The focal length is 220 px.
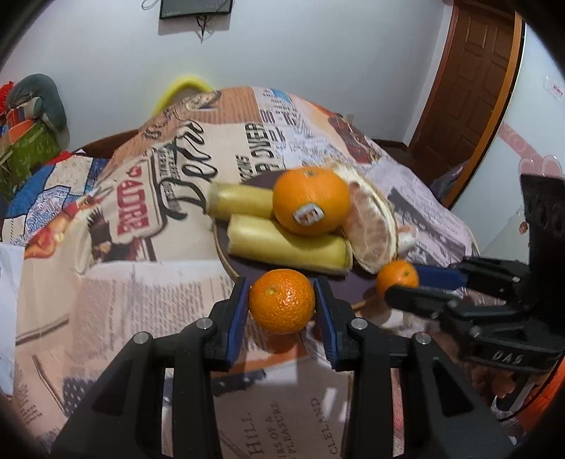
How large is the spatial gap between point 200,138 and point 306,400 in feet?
1.332

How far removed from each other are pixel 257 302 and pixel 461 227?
0.423m

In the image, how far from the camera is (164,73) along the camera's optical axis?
884 mm

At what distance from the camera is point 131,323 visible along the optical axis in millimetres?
124

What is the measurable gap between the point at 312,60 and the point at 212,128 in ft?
4.092

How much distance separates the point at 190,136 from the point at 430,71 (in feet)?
7.638

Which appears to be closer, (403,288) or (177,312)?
(403,288)

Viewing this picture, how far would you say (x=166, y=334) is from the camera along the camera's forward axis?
12.9 centimetres

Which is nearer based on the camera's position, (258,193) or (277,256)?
(277,256)

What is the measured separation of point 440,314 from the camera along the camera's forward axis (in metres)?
0.094

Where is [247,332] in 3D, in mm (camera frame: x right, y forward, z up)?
(-27, 148, -78)

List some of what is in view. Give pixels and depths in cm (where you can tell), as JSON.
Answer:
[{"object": "wooden door", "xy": [470, 81]}, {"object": "dark round plate", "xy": [247, 272]}, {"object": "pomelo wedge", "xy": [371, 226], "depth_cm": 17.9}, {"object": "newspaper-print cloth", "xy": [141, 282], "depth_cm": 15.0}, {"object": "small mandarin", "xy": [281, 305], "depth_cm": 9.9}]

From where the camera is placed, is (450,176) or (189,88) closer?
(189,88)

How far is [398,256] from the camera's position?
0.661 ft

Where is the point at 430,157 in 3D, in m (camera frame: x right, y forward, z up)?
(1.461, 1.726, 0.699)

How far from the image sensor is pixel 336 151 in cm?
39.5

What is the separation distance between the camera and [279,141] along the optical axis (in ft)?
1.335

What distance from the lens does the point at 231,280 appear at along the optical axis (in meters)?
0.177
